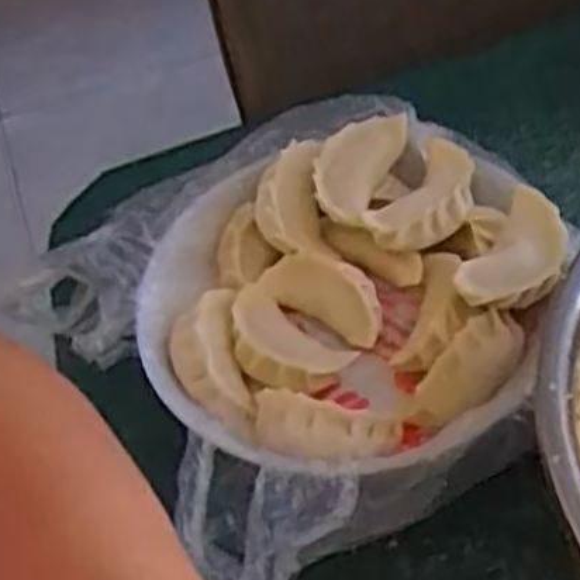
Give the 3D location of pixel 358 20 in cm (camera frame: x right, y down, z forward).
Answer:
(5.5, -21.6, 80.2)

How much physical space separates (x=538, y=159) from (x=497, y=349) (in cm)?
16.7

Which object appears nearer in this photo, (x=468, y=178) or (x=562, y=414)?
(x=562, y=414)

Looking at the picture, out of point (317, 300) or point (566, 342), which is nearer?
point (566, 342)

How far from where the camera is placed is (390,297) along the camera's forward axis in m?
0.476

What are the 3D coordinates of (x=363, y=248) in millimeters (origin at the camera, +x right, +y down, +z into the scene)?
(36, -20, 480)

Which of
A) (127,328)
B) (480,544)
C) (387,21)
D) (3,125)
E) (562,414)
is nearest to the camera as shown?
(562,414)

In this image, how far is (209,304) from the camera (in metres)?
0.466

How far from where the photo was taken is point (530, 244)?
447 millimetres

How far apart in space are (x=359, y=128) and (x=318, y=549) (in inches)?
8.53

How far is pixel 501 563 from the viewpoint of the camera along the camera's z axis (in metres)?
0.400

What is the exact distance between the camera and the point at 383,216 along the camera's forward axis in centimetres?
47.5

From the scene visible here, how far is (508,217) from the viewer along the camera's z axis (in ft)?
1.528

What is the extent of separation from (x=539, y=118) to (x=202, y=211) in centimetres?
20.7

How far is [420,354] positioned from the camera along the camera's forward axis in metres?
0.441

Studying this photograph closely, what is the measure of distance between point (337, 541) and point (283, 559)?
0.025 meters

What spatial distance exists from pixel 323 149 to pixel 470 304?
116mm

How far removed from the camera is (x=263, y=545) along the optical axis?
0.371m

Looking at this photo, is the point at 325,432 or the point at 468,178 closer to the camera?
the point at 325,432

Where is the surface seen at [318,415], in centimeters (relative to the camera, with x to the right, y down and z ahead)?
(1.2, 5.1, 41.0)

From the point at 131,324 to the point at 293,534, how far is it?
0.134 m

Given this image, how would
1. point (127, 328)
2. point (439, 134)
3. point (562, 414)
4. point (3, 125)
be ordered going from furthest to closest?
point (3, 125) → point (439, 134) → point (127, 328) → point (562, 414)

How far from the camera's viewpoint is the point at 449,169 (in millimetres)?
482
